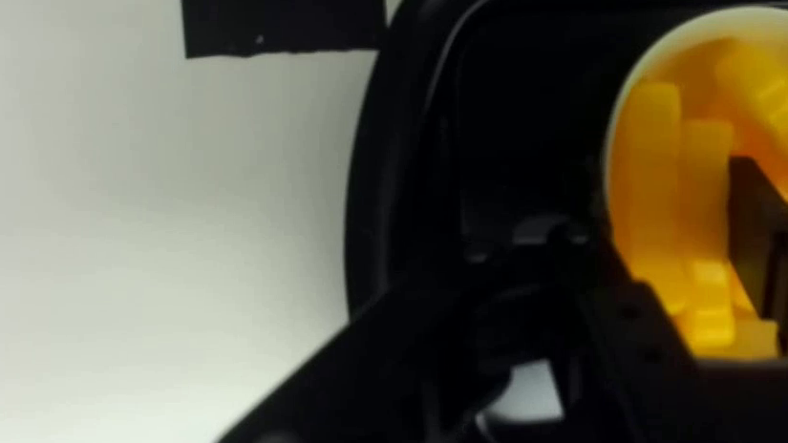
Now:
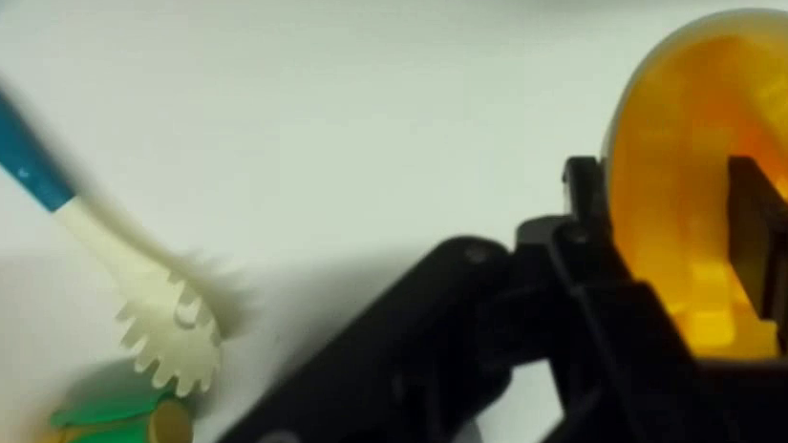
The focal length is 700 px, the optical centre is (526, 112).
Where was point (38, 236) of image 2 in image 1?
out of view
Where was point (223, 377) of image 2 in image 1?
out of view
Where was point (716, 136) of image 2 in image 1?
moved
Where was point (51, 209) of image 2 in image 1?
out of view
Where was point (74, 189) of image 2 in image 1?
out of view
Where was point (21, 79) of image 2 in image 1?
out of view
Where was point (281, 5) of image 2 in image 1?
out of view
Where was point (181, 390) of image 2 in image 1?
out of view
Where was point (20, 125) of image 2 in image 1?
out of view
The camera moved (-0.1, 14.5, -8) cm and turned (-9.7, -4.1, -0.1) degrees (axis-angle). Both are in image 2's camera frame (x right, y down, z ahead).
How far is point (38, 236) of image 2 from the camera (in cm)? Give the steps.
Same point in image 1: out of view, so can't triangulate
Depth ≈ 30.1 cm
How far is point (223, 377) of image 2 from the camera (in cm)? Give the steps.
Same point in image 1: out of view, so can't triangulate
Depth ≈ 32.1 cm
